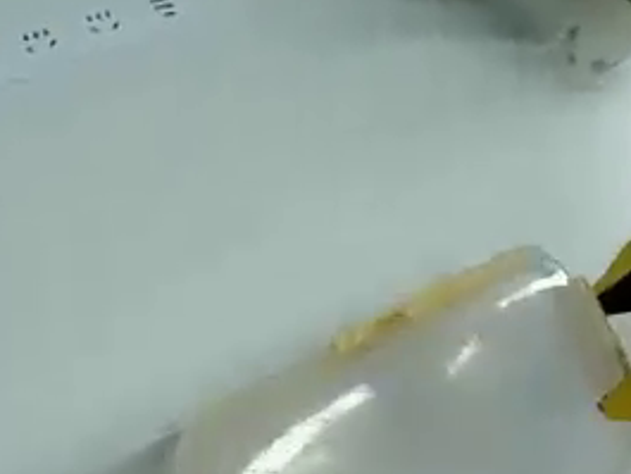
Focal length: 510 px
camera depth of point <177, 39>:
29.1 cm
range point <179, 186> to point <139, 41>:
11.6 cm
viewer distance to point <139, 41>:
28.1 cm
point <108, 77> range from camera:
26.0 cm
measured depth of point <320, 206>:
25.6 cm
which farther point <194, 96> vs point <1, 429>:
Point <194, 96>
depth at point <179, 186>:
23.6 cm
